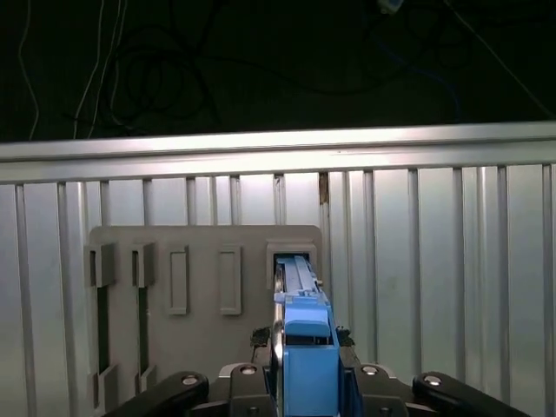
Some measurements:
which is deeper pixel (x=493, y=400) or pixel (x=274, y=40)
Of the pair pixel (x=493, y=400) and pixel (x=274, y=40), the one farther out is pixel (x=274, y=40).
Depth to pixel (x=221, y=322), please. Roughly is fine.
Pixel (x=221, y=322) lies at roughly 30 cm from the camera.
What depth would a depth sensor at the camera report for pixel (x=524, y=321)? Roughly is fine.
Along the camera's viewing axis, pixel (x=524, y=321) is 31 cm out.
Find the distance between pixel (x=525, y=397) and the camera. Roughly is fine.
The distance from the camera to pixel (x=525, y=397) is 31 cm.
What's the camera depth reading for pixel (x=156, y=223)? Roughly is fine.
Seen from the camera, pixel (x=156, y=223) lies at a depth of 31 cm.
